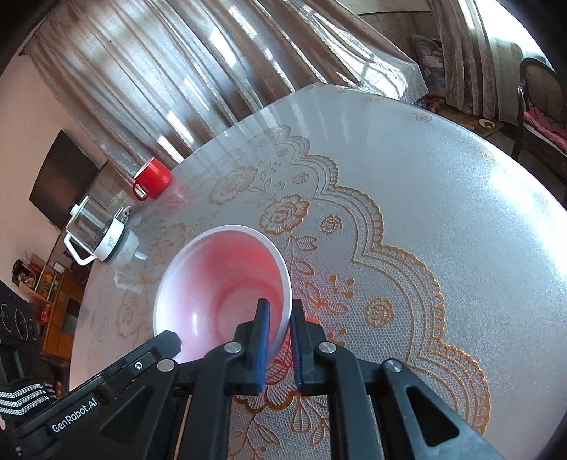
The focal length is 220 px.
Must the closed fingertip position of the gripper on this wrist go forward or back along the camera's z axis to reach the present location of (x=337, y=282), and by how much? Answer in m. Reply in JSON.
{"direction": "forward", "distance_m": 0.034}

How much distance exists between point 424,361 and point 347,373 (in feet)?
0.278

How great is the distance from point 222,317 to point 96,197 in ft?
7.314

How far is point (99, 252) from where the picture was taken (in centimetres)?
45.8

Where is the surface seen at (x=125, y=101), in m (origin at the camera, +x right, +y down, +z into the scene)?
(-1.121, -1.071, 1.021)

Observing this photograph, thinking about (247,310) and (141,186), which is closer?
(247,310)

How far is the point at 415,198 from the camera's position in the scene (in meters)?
0.168

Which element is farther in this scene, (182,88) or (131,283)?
(182,88)

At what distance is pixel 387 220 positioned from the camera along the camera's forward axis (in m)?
0.171

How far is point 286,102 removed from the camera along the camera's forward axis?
0.479 metres

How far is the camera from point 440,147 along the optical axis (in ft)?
0.598

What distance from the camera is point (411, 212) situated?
0.533 feet

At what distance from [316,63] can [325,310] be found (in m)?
1.527

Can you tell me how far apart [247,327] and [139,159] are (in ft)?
6.140

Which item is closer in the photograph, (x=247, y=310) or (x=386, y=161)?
(x=247, y=310)

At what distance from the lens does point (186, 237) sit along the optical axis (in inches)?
12.17

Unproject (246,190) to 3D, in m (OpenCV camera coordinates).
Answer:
(-0.045, -0.080, 0.299)

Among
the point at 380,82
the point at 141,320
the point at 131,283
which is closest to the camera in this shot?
the point at 141,320

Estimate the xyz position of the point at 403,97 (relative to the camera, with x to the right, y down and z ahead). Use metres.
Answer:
(0.934, -1.121, 1.136)

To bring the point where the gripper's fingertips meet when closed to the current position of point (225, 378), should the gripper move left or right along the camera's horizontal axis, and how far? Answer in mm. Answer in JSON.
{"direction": "left", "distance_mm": 19}

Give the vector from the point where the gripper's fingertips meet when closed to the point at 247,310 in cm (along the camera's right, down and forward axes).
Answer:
(-2.6, 1.3, 3.7)

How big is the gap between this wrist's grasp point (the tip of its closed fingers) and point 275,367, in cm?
5.6

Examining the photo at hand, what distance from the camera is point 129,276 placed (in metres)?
0.345

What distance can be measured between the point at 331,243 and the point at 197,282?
4.68 inches

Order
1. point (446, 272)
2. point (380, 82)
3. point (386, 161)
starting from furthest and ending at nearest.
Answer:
point (380, 82)
point (386, 161)
point (446, 272)

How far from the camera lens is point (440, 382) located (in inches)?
3.41

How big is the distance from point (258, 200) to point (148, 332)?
0.747 feet
